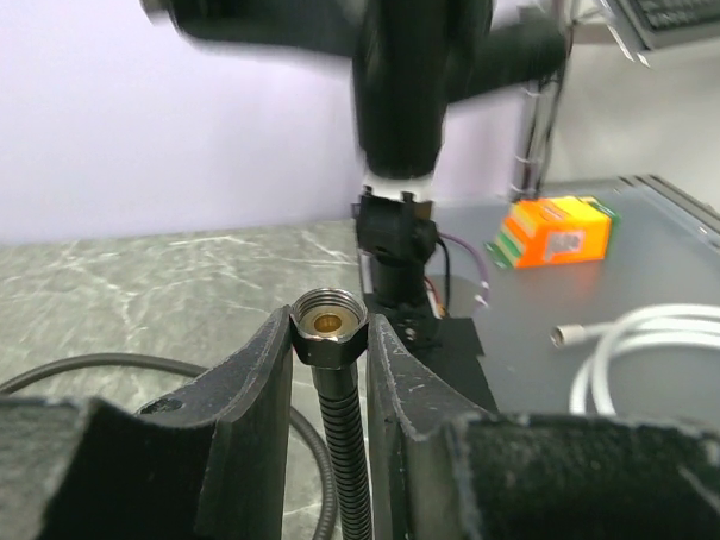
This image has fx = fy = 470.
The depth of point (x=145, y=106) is 72.7 cm.
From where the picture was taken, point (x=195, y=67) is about 70.2 cm away.
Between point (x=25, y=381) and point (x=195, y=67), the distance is 49.1 cm.
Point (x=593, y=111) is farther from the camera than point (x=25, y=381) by 34.8 cm.
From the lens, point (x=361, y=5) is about 9.3 cm away.
